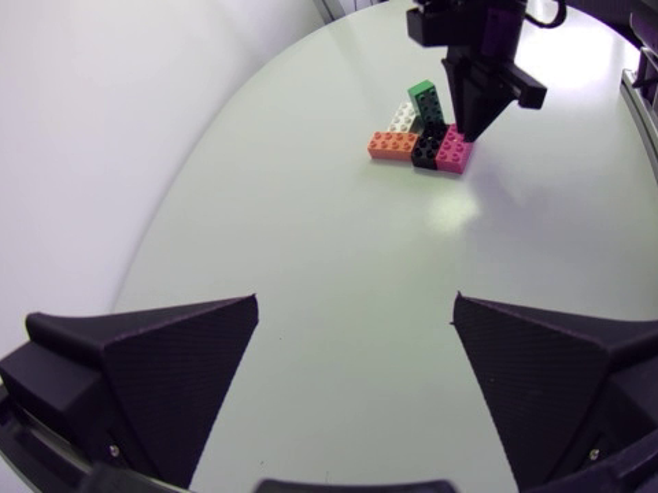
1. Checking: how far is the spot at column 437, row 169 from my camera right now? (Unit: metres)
0.342 m
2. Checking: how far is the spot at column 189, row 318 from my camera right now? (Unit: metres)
0.072 m
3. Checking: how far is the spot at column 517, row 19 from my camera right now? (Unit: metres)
0.166 m
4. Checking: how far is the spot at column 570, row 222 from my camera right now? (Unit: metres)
0.239 m
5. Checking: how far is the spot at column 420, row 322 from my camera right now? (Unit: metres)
0.274 m
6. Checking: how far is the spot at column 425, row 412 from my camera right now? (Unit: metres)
0.233 m
